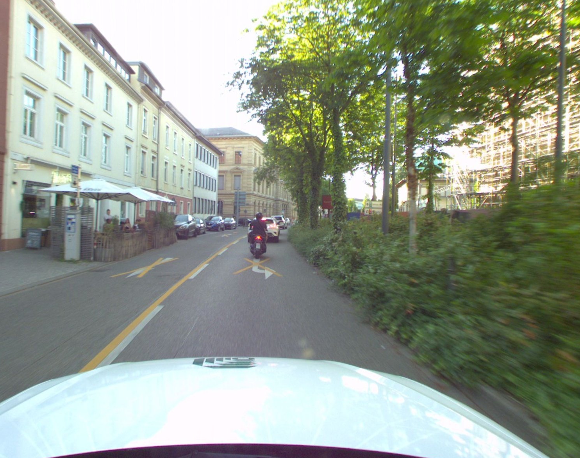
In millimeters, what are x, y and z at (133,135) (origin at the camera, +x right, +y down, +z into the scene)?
(-11676, -6783, 25987)

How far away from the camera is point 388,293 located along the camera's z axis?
17.9 ft

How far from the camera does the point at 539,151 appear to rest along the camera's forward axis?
8.17m

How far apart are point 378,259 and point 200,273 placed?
4925 mm

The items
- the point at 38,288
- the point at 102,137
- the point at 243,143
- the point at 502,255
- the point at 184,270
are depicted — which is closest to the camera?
the point at 502,255

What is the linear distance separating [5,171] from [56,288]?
786cm

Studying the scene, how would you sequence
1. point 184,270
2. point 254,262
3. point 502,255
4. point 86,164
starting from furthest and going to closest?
point 86,164
point 254,262
point 184,270
point 502,255

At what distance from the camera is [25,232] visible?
12.9 m

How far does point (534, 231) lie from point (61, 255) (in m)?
12.4

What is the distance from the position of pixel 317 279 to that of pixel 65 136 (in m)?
14.6

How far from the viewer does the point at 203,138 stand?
46486mm

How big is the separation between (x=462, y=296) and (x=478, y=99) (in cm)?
424

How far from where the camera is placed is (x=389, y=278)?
617 cm

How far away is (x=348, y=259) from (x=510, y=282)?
10.6 ft

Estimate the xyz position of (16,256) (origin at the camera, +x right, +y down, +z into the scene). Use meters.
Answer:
(-9.39, 0.95, 11.47)

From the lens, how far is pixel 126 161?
25.3 m

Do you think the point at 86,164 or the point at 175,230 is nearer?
the point at 86,164

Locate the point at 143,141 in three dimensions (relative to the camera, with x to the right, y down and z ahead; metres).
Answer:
(-11.82, -6.91, 28.23)

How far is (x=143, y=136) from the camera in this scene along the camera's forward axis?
28157 millimetres

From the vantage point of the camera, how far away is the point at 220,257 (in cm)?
1409

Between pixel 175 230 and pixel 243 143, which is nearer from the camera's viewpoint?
pixel 175 230

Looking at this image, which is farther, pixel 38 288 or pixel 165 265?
pixel 165 265

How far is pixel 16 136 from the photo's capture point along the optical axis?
12617 millimetres
